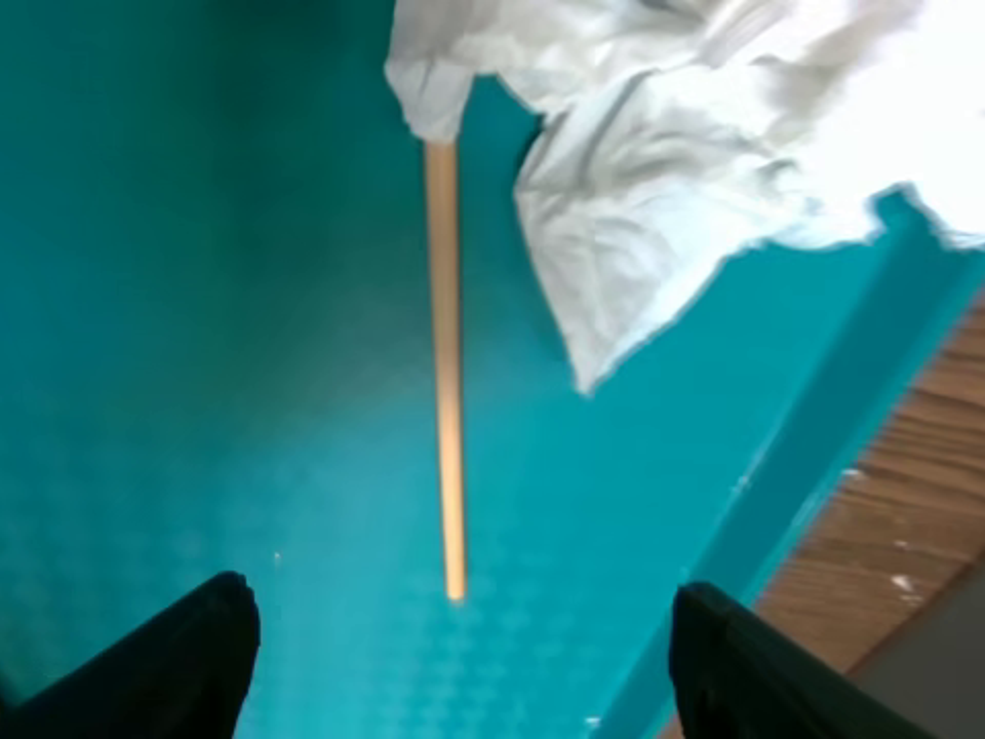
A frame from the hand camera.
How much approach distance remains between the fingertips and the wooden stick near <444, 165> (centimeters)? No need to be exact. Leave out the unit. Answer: 8
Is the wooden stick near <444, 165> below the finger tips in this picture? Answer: no
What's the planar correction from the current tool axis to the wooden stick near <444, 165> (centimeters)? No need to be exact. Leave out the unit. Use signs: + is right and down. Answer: (+0, -5)
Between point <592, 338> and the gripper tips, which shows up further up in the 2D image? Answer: point <592, 338>
